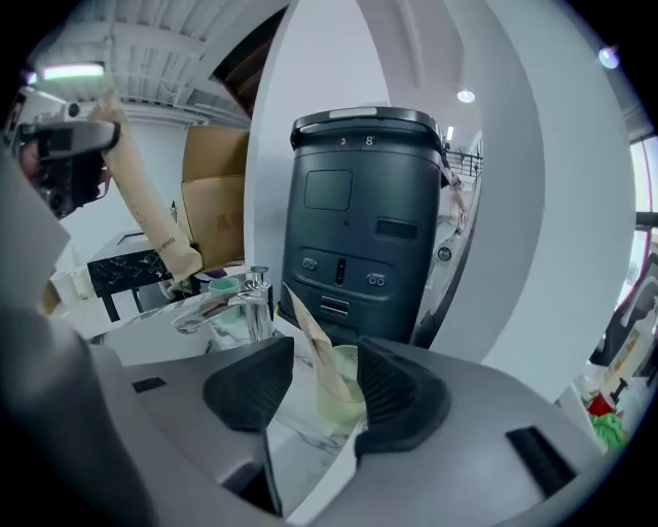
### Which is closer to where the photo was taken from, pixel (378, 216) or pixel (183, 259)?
pixel (378, 216)

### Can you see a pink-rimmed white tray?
no

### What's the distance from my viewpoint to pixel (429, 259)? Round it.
0.47m

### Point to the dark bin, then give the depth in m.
(365, 226), 0.46m

